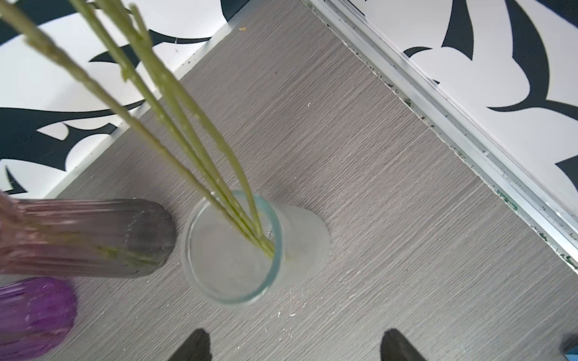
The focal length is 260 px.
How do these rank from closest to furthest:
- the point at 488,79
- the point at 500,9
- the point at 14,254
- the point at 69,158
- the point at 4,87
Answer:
the point at 14,254
the point at 500,9
the point at 488,79
the point at 4,87
the point at 69,158

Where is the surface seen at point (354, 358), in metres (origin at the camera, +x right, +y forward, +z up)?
(0.079, 0.299, -0.201)

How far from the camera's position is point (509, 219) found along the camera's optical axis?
0.290 metres

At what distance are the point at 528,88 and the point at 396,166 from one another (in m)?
0.152

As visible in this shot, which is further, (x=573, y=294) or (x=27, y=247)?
(x=573, y=294)

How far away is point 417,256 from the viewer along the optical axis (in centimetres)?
30.6

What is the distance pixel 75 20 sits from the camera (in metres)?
0.337

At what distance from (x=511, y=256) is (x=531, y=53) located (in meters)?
0.201

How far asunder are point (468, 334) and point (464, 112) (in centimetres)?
27.0

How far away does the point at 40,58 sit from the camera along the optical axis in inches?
13.48

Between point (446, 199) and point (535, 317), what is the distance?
0.148m

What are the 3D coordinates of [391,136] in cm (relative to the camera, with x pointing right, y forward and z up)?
(13.8, 34.6, 5.4)

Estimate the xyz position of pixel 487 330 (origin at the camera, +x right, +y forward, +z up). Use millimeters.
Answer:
(223, 272, -158)

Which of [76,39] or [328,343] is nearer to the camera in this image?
[328,343]

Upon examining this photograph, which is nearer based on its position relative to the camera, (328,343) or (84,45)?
(328,343)

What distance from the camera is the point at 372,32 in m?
0.398

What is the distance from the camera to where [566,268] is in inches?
10.50

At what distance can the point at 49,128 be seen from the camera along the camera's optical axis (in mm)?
403

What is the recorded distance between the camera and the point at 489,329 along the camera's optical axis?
0.894 ft

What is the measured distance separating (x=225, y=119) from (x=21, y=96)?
0.831 ft

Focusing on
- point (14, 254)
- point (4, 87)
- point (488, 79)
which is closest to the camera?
point (14, 254)

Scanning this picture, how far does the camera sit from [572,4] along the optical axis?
0.199 meters

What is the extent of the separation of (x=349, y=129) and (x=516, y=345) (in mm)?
303
